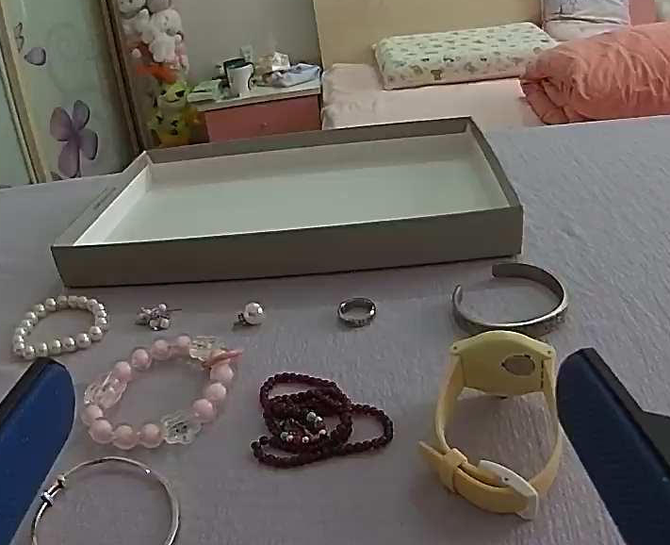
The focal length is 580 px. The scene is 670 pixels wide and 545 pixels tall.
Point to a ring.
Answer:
(356, 311)

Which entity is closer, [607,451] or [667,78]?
[607,451]

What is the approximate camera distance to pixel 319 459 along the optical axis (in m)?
0.240

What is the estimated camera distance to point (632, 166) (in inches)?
17.73

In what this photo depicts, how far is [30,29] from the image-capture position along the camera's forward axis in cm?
157.0

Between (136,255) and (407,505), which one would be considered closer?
(407,505)

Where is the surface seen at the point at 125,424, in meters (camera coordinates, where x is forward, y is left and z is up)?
(0.269, 0.102, -0.078)

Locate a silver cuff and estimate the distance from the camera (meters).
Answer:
(512, 302), 0.317 meters

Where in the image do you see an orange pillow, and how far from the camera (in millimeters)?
[667, 75], 1090 millimeters

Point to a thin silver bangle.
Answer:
[106, 523]

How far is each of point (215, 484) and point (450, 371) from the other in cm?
11.0

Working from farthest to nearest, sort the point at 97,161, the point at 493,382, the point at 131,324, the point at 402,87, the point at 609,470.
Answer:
1. the point at 97,161
2. the point at 402,87
3. the point at 131,324
4. the point at 493,382
5. the point at 609,470

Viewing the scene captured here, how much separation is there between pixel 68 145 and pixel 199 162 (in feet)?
5.063

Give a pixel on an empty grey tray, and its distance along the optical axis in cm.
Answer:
(281, 255), 36.4 cm

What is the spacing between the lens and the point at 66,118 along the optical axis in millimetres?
1812

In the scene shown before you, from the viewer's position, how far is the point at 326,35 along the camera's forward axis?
2.165 meters

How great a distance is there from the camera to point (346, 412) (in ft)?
0.838

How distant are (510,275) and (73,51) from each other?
2027 millimetres

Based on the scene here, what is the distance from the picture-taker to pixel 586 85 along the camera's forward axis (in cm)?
113.0

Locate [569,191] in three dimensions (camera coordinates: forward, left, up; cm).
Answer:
(42.5, -18.3, 5.9)

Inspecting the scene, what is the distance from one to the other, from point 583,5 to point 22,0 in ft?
6.717

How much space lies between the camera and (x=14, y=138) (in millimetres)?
1528

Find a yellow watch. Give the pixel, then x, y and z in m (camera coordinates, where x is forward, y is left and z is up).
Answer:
(493, 434), at (0.239, -0.068, -0.071)
